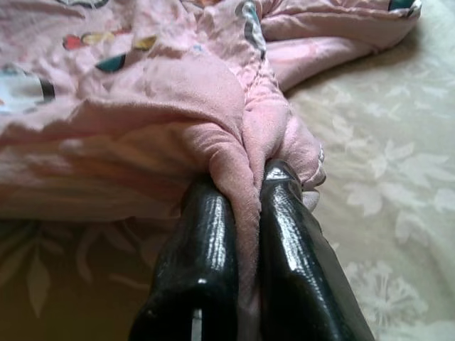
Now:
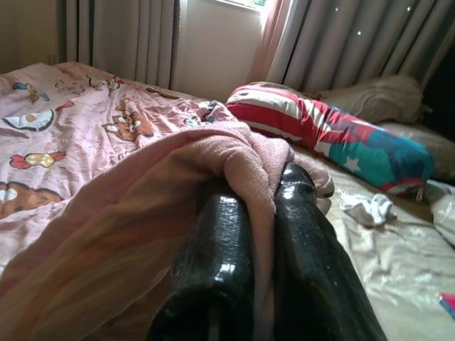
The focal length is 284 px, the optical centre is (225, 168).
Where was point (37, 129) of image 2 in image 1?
[93, 6]
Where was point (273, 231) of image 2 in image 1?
on the gripper
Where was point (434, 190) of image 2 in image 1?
out of view
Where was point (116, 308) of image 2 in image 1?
moved
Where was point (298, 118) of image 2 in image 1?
out of view
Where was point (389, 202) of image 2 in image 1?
out of view
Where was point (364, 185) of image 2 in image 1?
out of view
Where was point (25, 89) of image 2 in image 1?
out of view
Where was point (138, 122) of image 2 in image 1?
out of view
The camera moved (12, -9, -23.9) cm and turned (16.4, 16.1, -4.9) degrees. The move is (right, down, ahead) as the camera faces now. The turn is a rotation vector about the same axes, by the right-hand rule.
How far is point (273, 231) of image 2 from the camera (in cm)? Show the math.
Same point in image 1: it moves with the camera, so can't triangulate
Estimated depth: about 6.4 cm
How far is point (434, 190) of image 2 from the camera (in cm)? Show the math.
Same point in image 1: out of view, so can't triangulate
Estimated depth: about 101.5 cm
